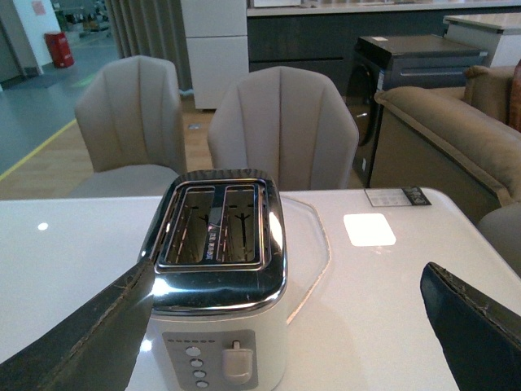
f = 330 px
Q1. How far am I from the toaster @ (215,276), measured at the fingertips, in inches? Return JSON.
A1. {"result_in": 8.2}

